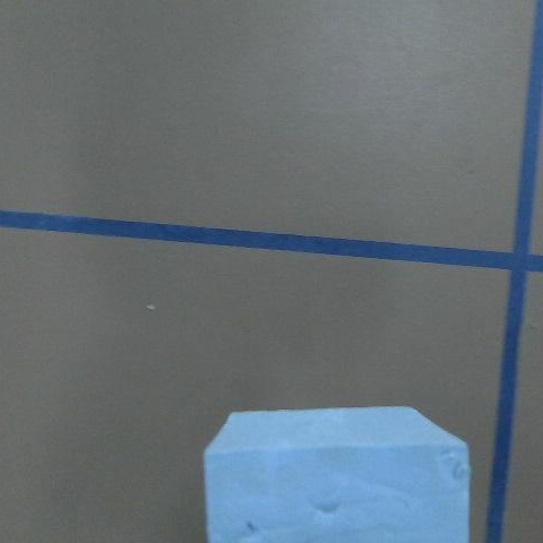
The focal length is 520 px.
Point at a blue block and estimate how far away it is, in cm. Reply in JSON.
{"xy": [358, 474], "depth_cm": 15.5}
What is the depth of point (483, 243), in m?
0.31
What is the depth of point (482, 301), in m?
0.31
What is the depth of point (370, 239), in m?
0.31
